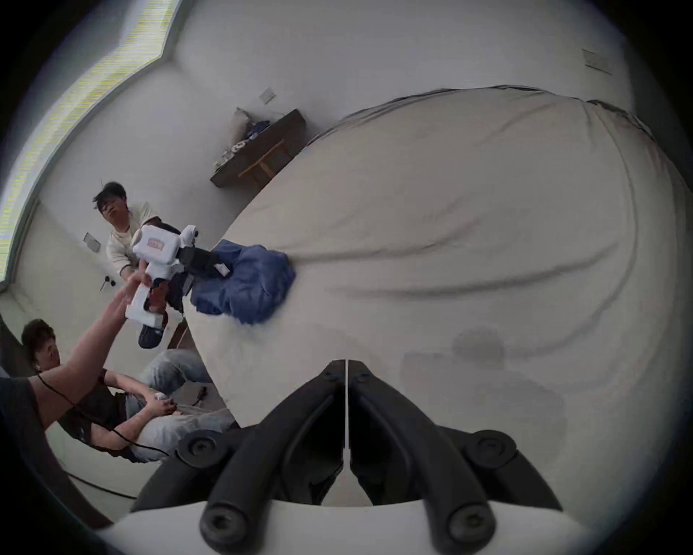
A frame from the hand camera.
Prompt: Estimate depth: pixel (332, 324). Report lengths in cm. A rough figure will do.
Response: Approx. 28 cm.

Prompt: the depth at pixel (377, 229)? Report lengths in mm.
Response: Approx. 348 mm.

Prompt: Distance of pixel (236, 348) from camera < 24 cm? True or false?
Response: False.

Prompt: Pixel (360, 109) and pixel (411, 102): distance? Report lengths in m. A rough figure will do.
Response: Approx. 0.45 m.

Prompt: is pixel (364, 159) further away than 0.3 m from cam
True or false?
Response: True.

